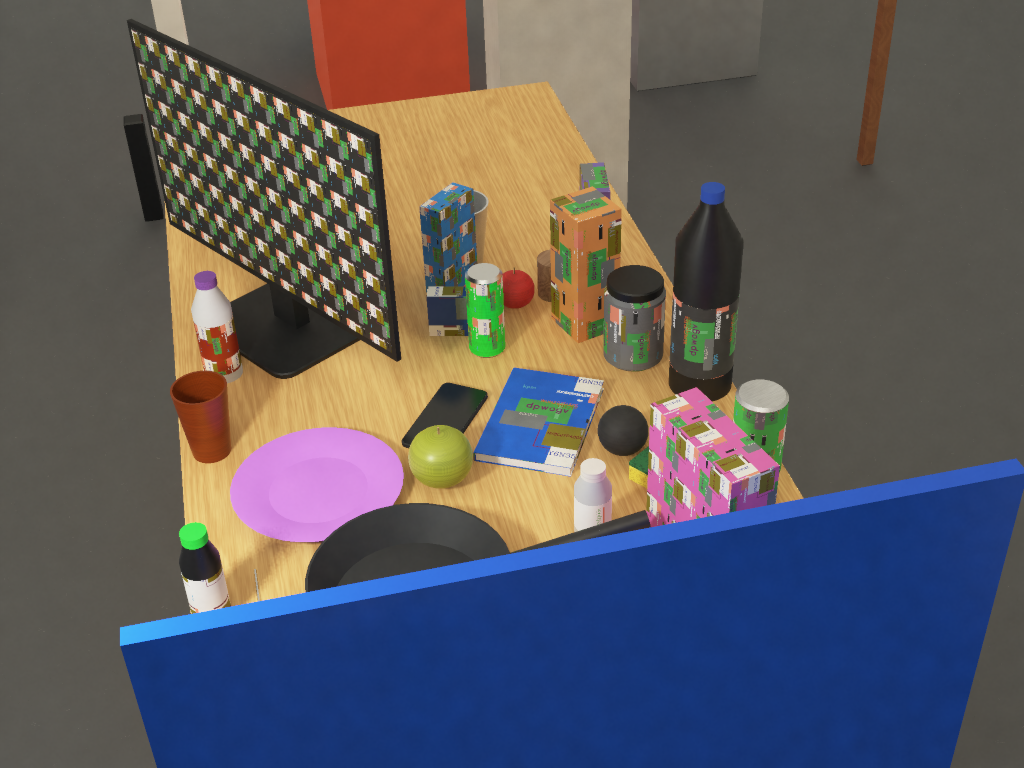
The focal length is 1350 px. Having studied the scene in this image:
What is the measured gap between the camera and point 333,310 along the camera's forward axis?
6.219 ft

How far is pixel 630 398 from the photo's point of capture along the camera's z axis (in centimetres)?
188.0

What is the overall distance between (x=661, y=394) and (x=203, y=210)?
74.5cm

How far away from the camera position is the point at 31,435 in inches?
111.26

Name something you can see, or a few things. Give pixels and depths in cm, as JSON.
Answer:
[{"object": "jar", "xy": [634, 318], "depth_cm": 186.7}, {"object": "box", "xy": [448, 236], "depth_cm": 197.8}]

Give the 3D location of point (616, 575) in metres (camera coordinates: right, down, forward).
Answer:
(0.089, 0.163, 1.149)

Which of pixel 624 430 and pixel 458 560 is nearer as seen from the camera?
pixel 458 560

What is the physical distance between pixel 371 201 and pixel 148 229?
6.402 ft

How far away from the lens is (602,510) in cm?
162.2

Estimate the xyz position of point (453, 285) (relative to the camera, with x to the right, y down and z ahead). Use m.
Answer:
(-0.088, -0.148, 2.033)

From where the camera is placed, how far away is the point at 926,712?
137.5cm

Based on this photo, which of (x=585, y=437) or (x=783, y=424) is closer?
(x=783, y=424)

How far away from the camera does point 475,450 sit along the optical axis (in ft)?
5.83

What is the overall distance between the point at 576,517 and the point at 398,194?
0.91 m

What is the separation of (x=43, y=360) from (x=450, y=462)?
1667 millimetres

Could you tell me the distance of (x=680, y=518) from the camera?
1.56 m

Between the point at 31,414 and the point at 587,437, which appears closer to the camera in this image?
the point at 587,437

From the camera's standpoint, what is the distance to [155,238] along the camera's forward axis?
345.2cm
